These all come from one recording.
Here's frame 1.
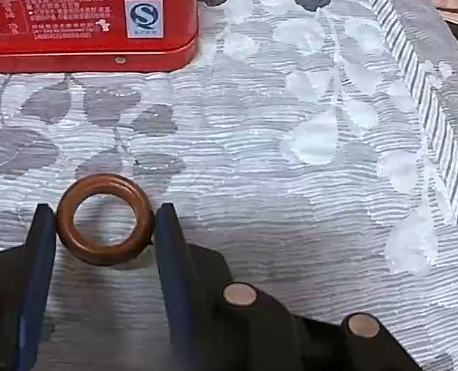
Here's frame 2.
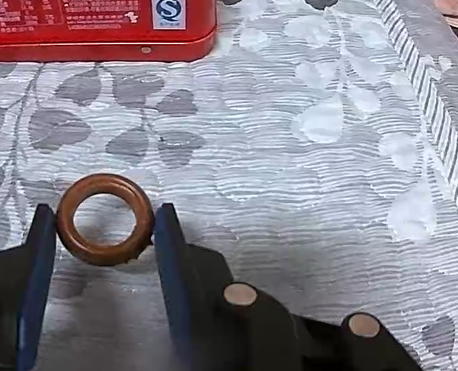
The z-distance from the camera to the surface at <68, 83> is 18.4 cm.
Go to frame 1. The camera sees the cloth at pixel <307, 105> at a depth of 17.9 cm.
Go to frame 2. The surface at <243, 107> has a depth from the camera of 18.7 cm.
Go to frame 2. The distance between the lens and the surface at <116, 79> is 18.8 cm.
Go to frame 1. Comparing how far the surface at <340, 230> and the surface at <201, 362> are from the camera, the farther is the surface at <340, 230>.
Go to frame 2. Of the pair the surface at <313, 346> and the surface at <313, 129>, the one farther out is the surface at <313, 129>.
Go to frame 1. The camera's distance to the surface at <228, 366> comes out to 7.0 cm.
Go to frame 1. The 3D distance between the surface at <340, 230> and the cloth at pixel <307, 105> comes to 5.8 cm.
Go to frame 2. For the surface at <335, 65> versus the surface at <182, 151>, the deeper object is the surface at <335, 65>.
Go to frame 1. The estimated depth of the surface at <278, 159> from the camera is 16.3 cm.
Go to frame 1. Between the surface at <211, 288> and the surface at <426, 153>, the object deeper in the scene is the surface at <426, 153>.
